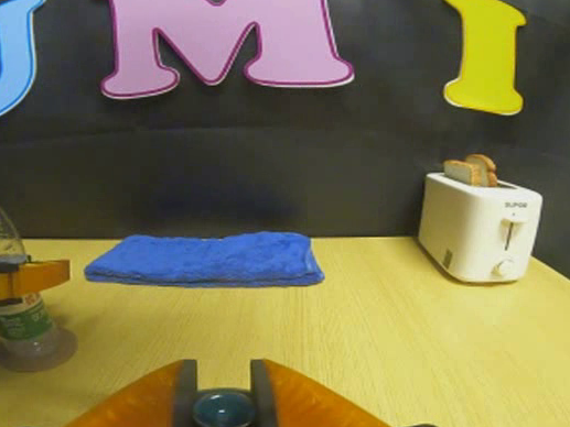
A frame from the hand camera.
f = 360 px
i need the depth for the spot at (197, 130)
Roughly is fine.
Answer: 22in or so.
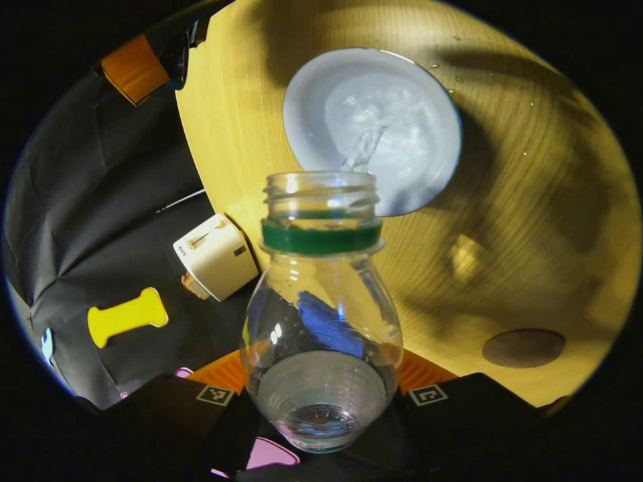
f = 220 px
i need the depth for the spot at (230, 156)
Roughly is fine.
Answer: 11in or so.
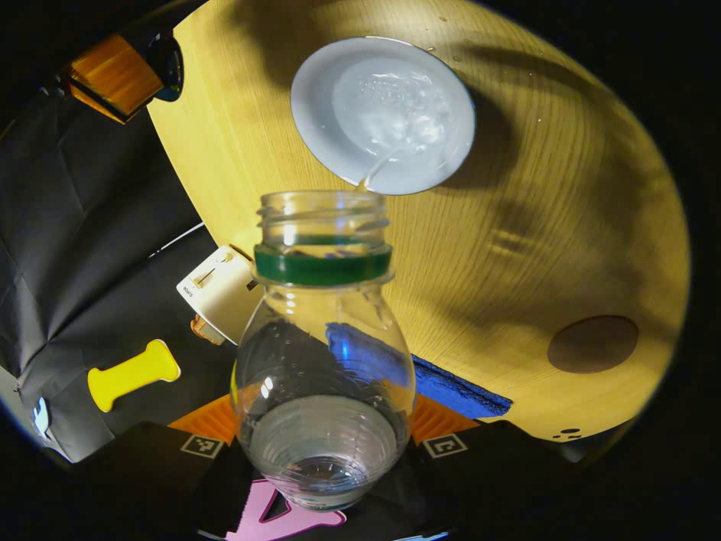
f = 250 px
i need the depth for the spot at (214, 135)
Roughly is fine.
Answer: 8in or so.
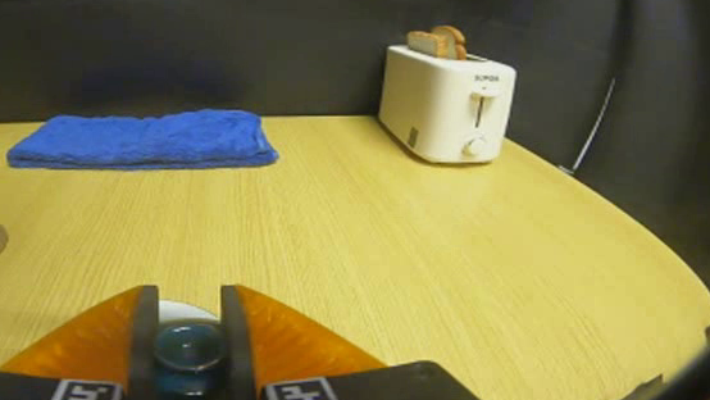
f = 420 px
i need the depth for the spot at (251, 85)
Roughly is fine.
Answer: 24in or so.
